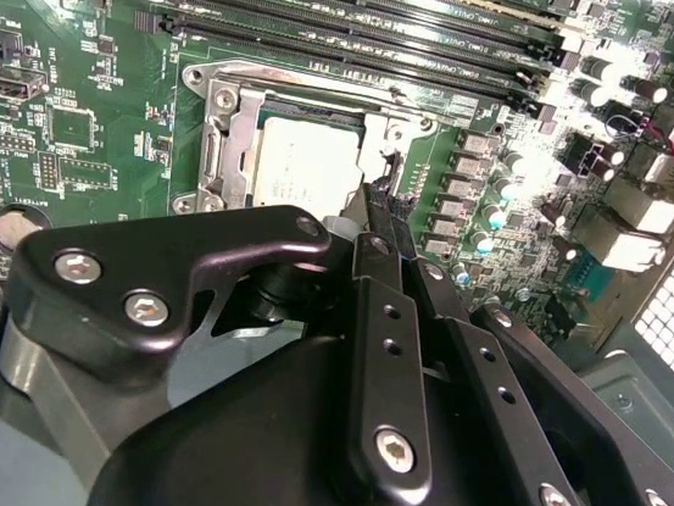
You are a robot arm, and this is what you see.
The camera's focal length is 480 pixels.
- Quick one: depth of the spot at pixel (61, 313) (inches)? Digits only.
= 2.7
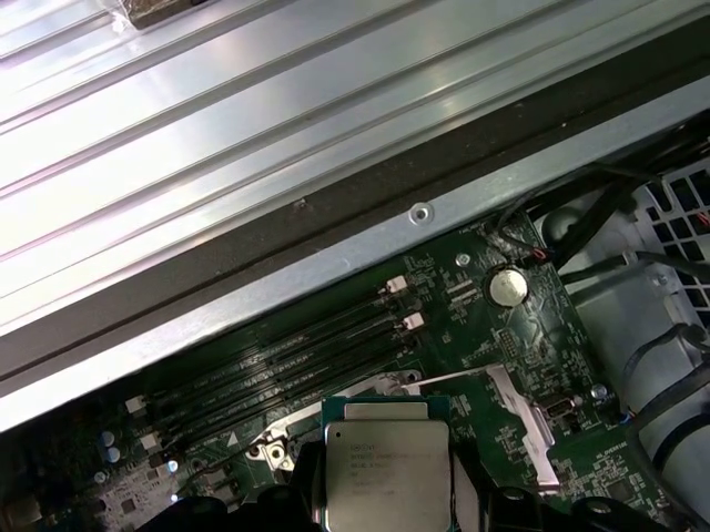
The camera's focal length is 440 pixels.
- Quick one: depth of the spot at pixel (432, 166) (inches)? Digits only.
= 3.7
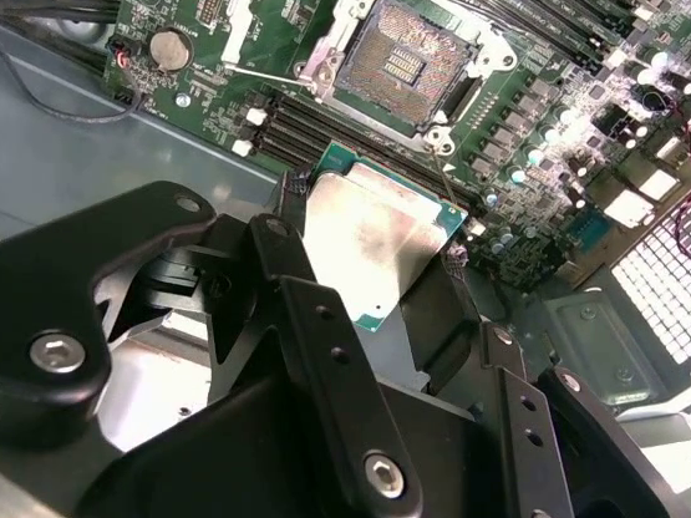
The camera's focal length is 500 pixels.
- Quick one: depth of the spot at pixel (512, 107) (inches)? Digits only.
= 10.9
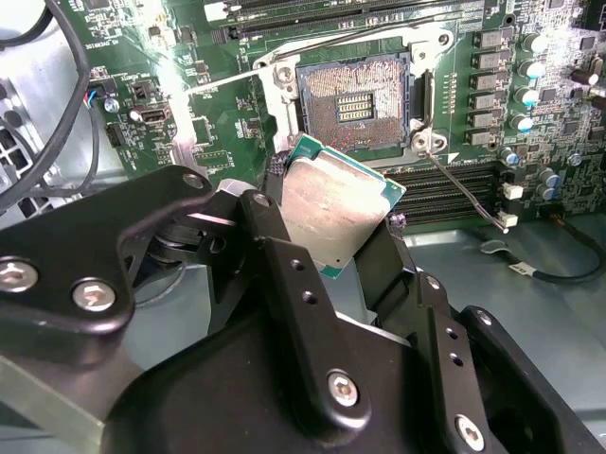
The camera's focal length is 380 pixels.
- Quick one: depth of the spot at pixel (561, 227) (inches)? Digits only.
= 9.3
